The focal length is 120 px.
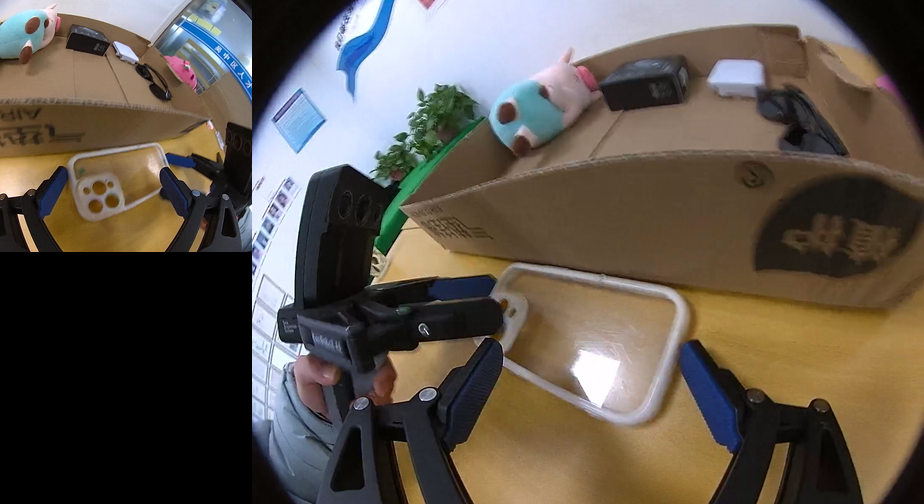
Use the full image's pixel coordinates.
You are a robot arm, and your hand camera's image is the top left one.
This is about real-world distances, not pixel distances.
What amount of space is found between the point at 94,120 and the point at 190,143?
10.58 inches

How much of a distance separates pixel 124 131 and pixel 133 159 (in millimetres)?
60

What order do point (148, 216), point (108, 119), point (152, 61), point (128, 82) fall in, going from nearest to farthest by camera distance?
point (108, 119)
point (148, 216)
point (128, 82)
point (152, 61)

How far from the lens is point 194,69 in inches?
27.67

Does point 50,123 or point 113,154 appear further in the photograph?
point 113,154

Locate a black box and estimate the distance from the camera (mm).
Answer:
(86, 40), 199 mm

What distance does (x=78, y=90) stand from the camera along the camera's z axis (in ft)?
0.496

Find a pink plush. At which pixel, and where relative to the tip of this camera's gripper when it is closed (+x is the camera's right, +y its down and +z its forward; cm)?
[183, 72], offset (26.1, -27.2, 29.9)

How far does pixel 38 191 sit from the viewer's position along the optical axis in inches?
2.23

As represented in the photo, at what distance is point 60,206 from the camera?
0.080 metres

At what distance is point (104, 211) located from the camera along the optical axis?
0.302 ft

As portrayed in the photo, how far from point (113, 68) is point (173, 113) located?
19.1 centimetres

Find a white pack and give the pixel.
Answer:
(125,51)

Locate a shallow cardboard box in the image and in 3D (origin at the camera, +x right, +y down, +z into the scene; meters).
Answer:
(84, 126), at (-0.026, 0.000, 0.073)

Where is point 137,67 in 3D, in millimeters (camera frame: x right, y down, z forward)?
(34, -160, 300)

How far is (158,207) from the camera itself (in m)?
0.127

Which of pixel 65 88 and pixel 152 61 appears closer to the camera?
pixel 65 88

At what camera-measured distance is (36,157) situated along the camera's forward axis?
90 mm

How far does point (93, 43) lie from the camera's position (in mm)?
213

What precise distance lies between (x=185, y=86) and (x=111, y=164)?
27.9 centimetres

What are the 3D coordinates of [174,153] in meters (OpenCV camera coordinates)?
(0.081, 0.045, 0.185)
